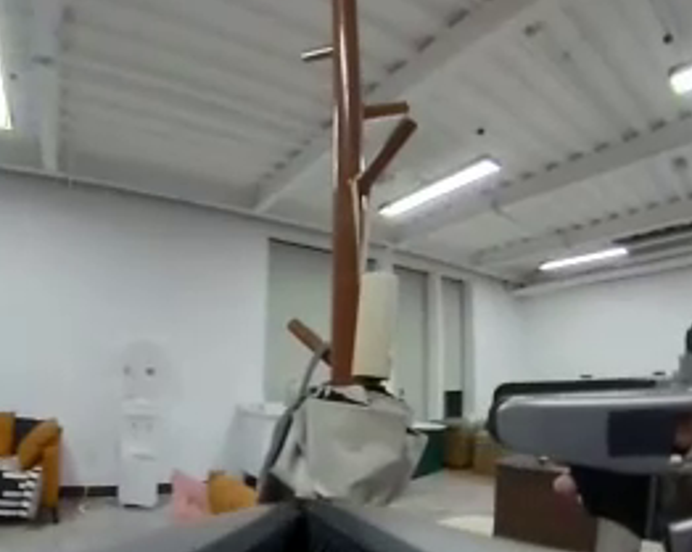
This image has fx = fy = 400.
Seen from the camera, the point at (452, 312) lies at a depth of 5.1 m.
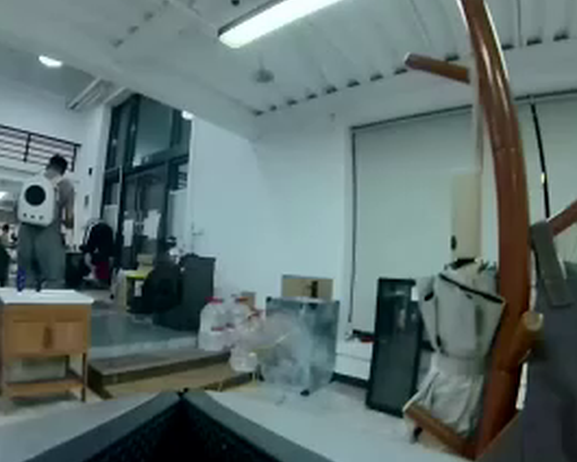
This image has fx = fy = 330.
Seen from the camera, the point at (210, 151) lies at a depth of 4.3 m.
